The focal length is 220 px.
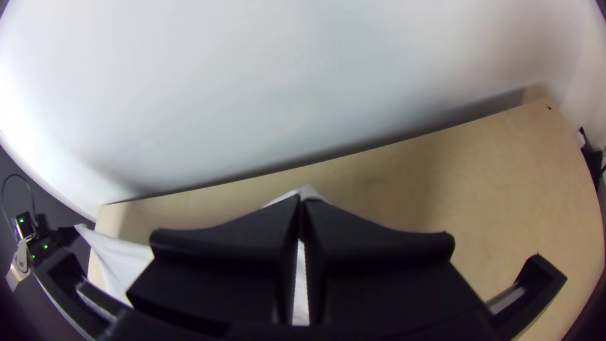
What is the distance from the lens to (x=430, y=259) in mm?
37

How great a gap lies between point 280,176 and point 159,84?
0.186 meters

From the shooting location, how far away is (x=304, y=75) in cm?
20.6

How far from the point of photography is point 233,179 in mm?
351

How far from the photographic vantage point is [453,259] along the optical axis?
0.137 m

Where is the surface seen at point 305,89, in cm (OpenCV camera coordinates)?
(0.4, -5.6, 22.0)

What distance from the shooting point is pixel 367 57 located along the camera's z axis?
0.620ft

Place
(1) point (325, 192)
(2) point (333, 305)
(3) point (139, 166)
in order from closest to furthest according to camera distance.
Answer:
(2) point (333, 305)
(1) point (325, 192)
(3) point (139, 166)

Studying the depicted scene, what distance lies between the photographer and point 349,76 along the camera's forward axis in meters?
0.208

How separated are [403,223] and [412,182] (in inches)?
1.75

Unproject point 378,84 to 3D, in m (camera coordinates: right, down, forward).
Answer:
(0.081, -0.064, 0.215)

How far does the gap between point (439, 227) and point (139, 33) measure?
0.340 m

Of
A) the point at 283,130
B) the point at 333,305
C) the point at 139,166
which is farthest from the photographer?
the point at 139,166

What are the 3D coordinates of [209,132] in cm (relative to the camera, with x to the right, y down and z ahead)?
(-12.0, -1.5, 26.5)

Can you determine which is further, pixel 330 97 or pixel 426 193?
pixel 330 97

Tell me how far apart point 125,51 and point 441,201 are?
0.356 m

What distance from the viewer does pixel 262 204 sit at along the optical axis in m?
0.257

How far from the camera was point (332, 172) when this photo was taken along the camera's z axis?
24.4cm

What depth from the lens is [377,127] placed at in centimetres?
26.7

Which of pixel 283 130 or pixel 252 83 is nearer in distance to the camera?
pixel 252 83

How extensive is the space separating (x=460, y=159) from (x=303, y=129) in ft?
0.620

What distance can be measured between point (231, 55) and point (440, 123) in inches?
11.01
